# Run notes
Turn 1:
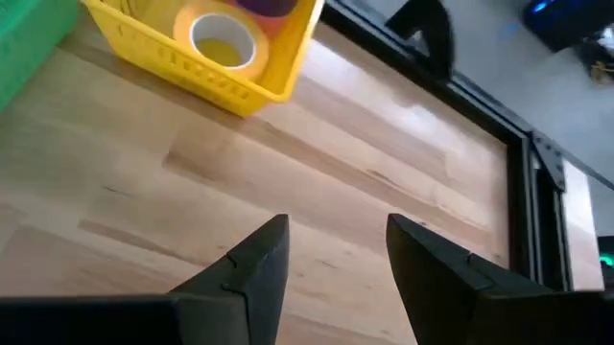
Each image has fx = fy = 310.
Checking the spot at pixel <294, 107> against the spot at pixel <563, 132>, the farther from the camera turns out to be the spot at pixel <563, 132>.
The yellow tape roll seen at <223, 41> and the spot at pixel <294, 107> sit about 2.7 inches from each other.
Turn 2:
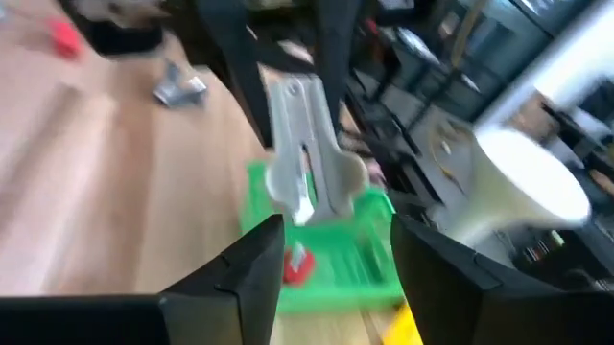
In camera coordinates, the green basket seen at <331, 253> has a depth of 11.8 inches.
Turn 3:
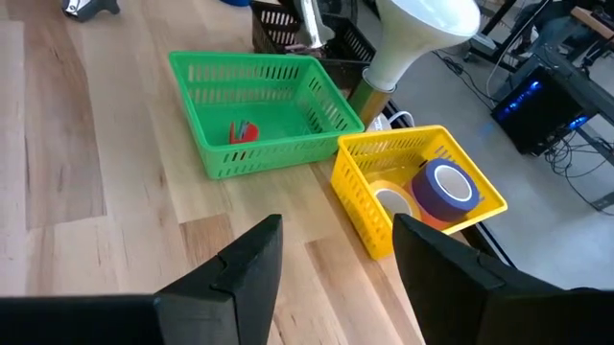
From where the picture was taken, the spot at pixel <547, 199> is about 87.3 inches away.
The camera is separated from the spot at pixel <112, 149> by 9.9 inches.
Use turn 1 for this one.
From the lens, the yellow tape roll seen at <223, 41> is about 8.5 inches away.
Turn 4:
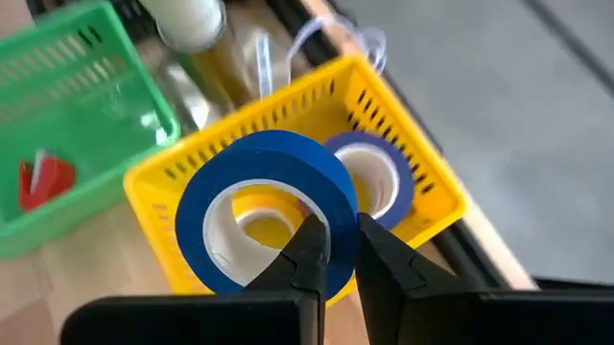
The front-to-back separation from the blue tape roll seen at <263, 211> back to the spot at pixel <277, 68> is 1.4 inches.
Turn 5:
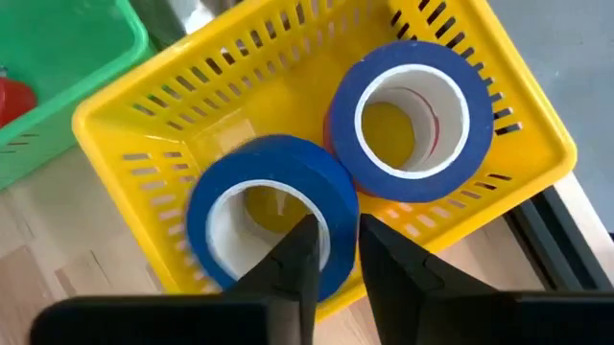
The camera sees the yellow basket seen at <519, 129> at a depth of 4.5 inches.
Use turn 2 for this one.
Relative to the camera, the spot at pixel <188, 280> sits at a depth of 2.5 inches.
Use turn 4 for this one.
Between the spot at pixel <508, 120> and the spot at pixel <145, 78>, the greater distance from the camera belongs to the spot at pixel <508, 120>.
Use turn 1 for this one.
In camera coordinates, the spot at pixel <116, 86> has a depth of 7.5 inches.
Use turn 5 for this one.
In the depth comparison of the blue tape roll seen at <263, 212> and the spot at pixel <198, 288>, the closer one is the spot at pixel <198, 288>.
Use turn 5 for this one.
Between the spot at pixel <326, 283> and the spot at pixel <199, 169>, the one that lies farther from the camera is the spot at pixel <199, 169>.
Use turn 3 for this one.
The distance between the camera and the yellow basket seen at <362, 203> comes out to 10.4 inches.
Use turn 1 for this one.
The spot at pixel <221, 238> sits 7.6 inches from the camera.
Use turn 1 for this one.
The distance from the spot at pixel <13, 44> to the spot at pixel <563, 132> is 120.3 inches.
